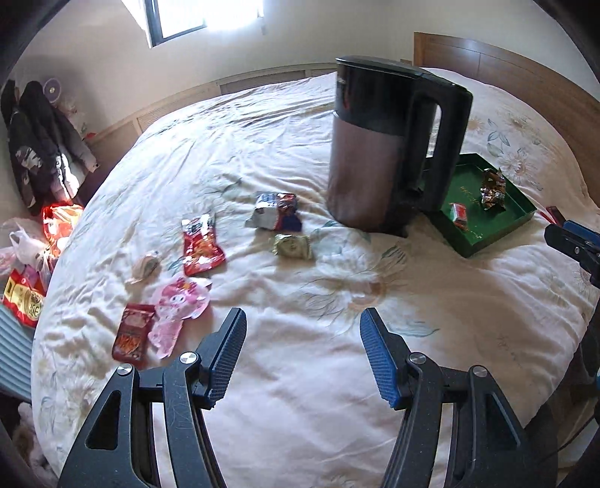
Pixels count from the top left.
> I'd like the distance from the camera to the bed at (338, 394). I need it in inches. Return JSON.
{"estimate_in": 6.8}
> i need the depth for the green tray at (484, 242)
I need it in inches. Return JSON.
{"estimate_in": 10.6}
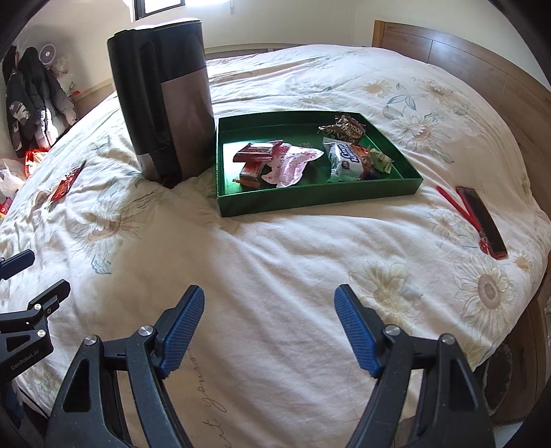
> I'd like the distance from the camera to the small pale green packet at (380, 161). I need it in inches. Return JSON.
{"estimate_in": 11.6}
> i need the depth for the green tray at (310, 198)
I need it in inches. Return JSON.
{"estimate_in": 9.9}
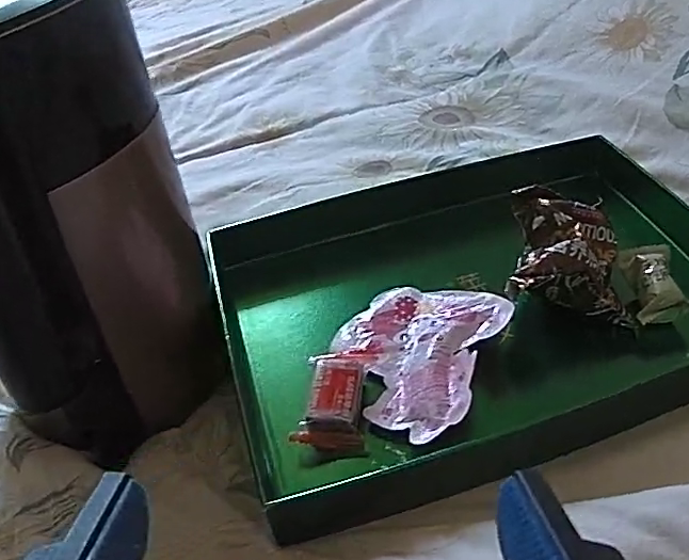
> I'd like the distance from the camera to the pink packet at (428, 364). I need it in inches. Return JSON.
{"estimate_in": 13.2}
> i need the depth for the pale green sweet at (657, 286)
I need it in inches. Return JSON.
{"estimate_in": 13.5}
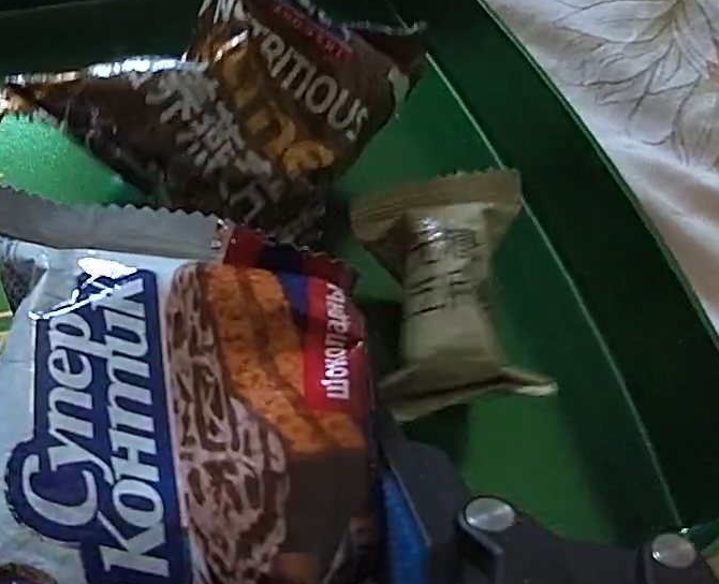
> I'd like the distance from the camera to the wafer pack at (185, 450). I need it in inches. Return JSON.
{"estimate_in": 3.4}
> i need the depth for the surface at (503, 443)
I need it in inches. Return JSON.
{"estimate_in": 5.7}
